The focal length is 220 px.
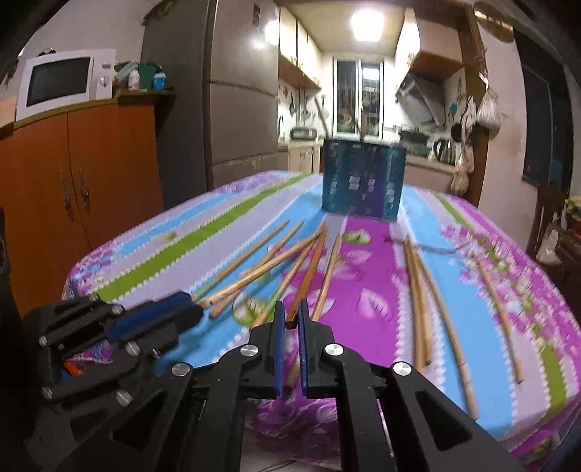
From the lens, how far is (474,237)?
314 mm

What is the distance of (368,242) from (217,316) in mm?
220

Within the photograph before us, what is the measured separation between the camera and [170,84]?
70.0cm

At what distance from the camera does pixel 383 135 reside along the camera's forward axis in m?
2.887

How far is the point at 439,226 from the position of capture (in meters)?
0.361

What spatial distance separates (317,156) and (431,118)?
1373 mm

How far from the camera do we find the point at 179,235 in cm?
31.7

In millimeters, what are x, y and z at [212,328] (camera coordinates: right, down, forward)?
(-61, 65, 162)

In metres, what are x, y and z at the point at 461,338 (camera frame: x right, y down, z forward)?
(0.148, 0.078, 0.138)

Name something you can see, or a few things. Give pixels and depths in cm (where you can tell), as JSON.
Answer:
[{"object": "orange cabinet", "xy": [80, 189]}, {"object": "blue slotted utensil holder", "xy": [363, 182], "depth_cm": 35.5}, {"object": "grey fridge", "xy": [240, 109], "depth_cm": 83.4}, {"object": "microwave", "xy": [62, 84]}]

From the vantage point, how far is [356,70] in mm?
2532

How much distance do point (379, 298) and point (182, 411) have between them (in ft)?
0.617

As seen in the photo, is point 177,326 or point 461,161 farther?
point 461,161

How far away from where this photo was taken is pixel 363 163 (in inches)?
13.38

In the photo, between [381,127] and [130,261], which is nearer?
[130,261]

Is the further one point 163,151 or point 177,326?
point 163,151

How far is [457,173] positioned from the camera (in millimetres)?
1088

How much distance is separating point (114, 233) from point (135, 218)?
0.118m
